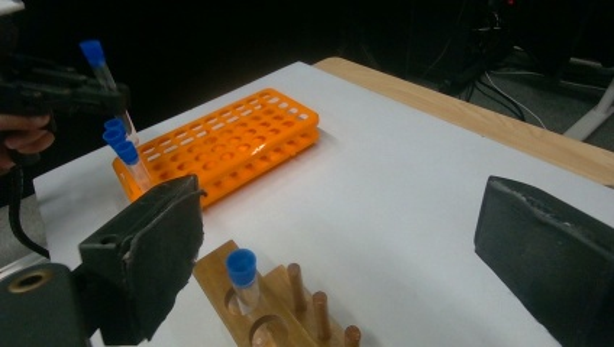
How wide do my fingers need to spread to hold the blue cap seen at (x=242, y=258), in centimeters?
Close to 1.5 cm.

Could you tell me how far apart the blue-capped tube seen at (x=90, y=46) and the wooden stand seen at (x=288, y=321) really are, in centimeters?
Looks like 29.6 cm.

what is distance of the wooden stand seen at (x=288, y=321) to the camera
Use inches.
Roughly 7.2 in from the viewpoint.

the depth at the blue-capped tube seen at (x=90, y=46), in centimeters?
Somewhere near 28.7 cm.

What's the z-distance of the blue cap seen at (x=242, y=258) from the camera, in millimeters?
That's 174 mm.

